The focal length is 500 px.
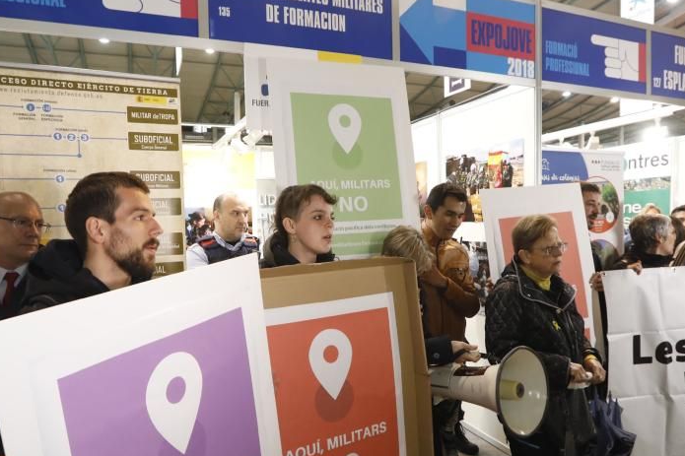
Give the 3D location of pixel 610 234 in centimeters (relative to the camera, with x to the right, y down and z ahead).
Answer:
(239, 7, 455)

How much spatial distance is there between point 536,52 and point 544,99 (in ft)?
47.3

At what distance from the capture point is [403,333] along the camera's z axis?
1375mm

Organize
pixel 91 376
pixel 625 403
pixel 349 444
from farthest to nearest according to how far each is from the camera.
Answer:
pixel 625 403 > pixel 349 444 > pixel 91 376

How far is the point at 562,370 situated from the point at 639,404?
1.00 m

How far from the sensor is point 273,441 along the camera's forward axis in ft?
2.95

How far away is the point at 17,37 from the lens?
10124 millimetres

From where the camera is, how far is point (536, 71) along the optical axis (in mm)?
3595

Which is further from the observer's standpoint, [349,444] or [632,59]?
[632,59]

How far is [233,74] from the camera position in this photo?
44.7 ft

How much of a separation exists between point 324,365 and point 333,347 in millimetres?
52

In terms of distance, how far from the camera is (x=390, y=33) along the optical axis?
2968mm

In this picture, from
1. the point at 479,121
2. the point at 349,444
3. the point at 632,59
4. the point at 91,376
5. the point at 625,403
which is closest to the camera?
the point at 91,376

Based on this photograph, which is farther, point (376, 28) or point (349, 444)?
point (376, 28)

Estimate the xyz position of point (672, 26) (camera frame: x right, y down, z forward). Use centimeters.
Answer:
(730, -445, 1162)

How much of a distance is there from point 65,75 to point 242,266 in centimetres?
166

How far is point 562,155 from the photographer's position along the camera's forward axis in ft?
15.5

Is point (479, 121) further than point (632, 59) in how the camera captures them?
Yes

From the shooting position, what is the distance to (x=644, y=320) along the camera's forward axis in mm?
2718

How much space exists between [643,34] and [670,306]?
2548 mm

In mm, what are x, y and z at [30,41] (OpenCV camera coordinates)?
(-6389, -3787, 10207)

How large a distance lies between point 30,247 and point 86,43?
10.4 metres

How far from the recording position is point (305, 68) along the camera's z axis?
215cm
